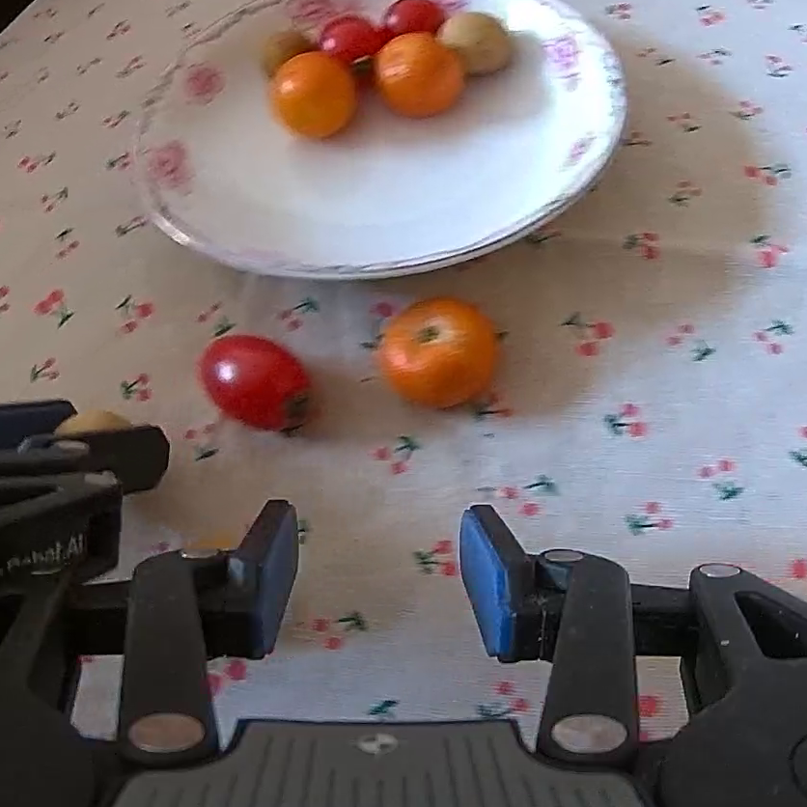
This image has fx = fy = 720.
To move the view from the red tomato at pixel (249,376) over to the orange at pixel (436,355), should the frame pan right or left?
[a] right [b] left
a
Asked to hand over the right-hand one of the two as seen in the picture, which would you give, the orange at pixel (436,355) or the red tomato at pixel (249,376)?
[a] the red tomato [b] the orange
b
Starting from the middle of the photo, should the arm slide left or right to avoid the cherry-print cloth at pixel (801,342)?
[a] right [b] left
b
